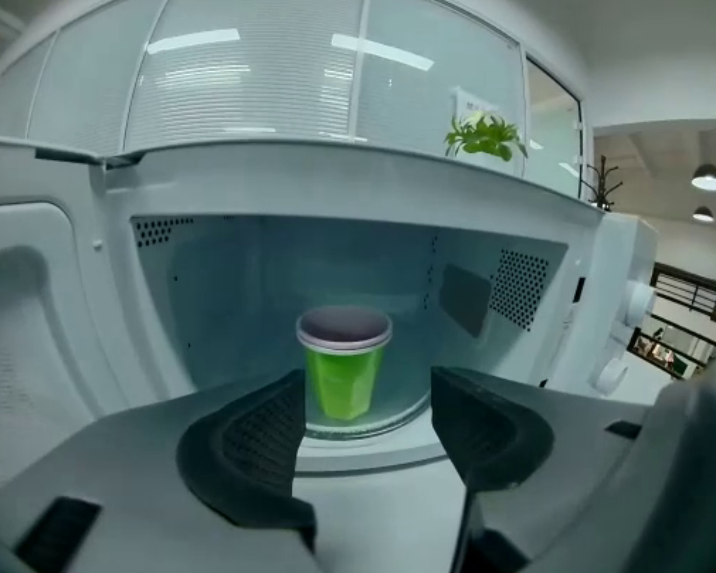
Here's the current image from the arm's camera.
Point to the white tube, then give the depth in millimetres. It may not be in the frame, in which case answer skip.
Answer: skip
Point to a green cup. It may not be in the frame, in which case answer skip.
Answer: (343,366)
How far is the spot at (329,117) from me, looking through this camera in millimetres? No need to be exact. Reply in plain English.
Answer: In this image, the depth of the spot at (329,117) is roughly 781mm.
Along the viewing direction, how far away is the spot at (376,207) in millimetres? No need to be exact. Reply in plain English.
Answer: Seen from the camera, the spot at (376,207) lies at a depth of 97mm.
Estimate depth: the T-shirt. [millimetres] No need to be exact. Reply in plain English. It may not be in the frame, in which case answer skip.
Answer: skip
